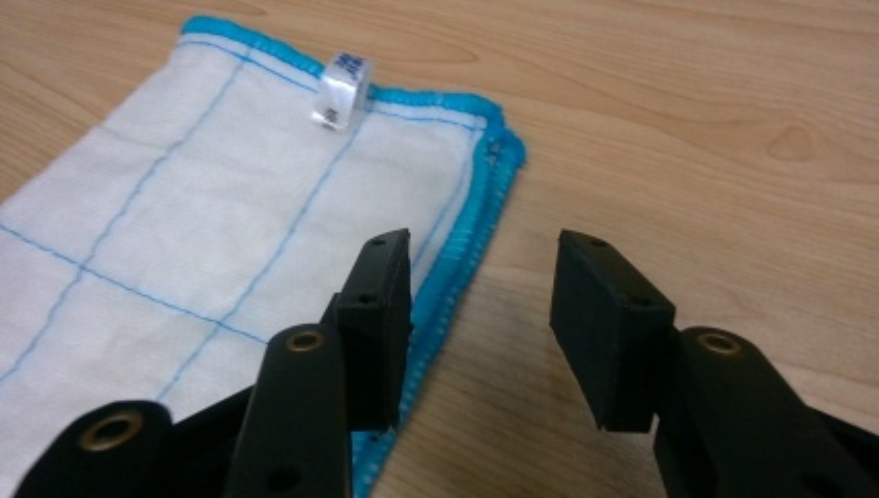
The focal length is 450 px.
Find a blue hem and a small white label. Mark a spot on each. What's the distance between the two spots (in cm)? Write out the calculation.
Blue hem: pixel (467, 239), depth ≈ 12.9 cm
Small white label: pixel (343, 88), depth ≈ 14.2 cm
Gap across the image ≈ 6.1 cm
Depth gap = 14.2 − 12.9 = 1.3 cm
Total distance = √(gap across the image² + depth gap²) = √(6.1² + 1.3²) = 6.2 cm
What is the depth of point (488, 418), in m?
0.109
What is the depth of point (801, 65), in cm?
15.0
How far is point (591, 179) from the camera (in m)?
0.137
